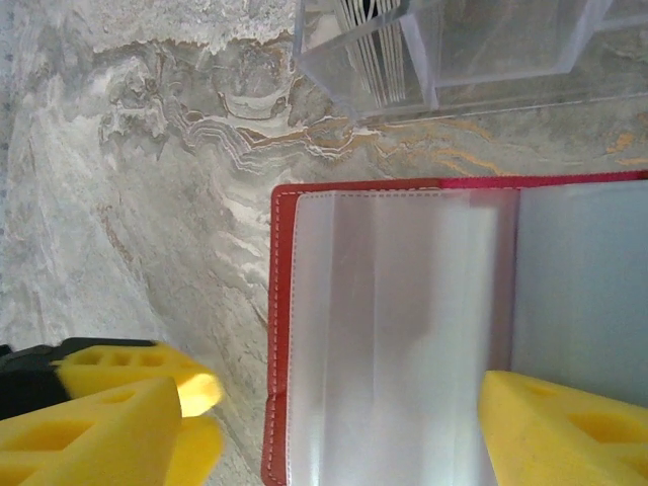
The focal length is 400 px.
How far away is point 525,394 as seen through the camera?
0.253 ft

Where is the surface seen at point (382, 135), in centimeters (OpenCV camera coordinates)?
(1.9, -3.5, 12.9)

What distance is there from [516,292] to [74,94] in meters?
0.38

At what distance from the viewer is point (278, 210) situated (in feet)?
0.44

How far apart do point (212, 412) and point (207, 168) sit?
0.392 ft

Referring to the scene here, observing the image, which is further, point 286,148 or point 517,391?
point 286,148

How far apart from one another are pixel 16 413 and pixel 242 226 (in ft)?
0.38

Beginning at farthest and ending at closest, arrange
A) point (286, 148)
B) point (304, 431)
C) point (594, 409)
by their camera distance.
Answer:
point (286, 148) → point (304, 431) → point (594, 409)

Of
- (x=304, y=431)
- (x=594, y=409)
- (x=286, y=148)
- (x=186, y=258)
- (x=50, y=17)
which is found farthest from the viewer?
(x=50, y=17)

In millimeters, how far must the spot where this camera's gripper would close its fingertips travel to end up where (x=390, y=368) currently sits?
21

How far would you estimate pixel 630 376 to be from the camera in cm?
7.9

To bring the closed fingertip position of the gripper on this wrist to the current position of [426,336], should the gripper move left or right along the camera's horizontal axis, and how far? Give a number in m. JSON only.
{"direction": "right", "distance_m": 0.025}

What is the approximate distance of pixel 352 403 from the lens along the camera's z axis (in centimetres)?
11.1

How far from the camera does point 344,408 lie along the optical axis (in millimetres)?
112

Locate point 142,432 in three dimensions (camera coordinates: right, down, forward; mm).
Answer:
(-36, 37, 77)

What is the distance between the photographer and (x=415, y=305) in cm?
10.3

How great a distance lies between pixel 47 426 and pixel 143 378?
96 millimetres

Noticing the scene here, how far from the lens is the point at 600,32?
0.296ft

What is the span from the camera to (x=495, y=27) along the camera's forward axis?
0.346ft

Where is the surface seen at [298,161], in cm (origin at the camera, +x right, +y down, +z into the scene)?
(-1.1, -3.2, 15.5)

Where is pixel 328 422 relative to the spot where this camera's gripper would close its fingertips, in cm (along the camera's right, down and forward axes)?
(0.0, 1.6, 2.0)

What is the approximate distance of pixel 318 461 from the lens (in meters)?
0.12

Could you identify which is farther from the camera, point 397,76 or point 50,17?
point 50,17

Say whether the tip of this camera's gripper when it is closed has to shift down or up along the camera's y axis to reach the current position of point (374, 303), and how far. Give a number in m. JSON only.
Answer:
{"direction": "up", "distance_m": 0.019}

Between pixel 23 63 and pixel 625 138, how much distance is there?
57.2cm

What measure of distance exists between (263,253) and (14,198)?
45.7 centimetres

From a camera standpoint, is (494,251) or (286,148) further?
(286,148)
